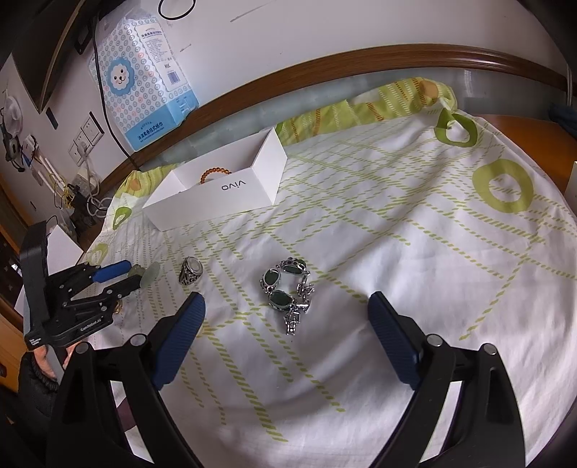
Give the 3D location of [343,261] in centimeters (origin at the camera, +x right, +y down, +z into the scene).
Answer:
(3.7, 1.7, 14.2)

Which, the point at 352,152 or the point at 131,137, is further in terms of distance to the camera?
the point at 131,137

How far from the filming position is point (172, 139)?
1.246 ft

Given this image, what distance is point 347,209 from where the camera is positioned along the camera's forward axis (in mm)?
174

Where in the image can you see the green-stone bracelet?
[287,288]

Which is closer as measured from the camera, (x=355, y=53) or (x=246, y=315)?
(x=246, y=315)

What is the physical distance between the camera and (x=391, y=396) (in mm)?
77

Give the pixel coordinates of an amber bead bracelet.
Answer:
[215, 175]

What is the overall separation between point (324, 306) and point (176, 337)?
0.084 metres

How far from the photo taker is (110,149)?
0.449m

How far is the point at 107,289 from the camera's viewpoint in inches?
7.22

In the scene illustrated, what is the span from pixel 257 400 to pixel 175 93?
0.430 metres

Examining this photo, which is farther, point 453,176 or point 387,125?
point 387,125

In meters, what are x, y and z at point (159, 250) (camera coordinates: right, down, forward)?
(-0.165, 0.019, 0.255)

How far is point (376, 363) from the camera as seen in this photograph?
0.303 ft

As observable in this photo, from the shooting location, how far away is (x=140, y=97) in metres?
0.266

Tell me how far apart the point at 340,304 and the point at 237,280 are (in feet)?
0.276

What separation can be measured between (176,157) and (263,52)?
11.73 inches

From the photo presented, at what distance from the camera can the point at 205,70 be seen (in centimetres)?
30.1
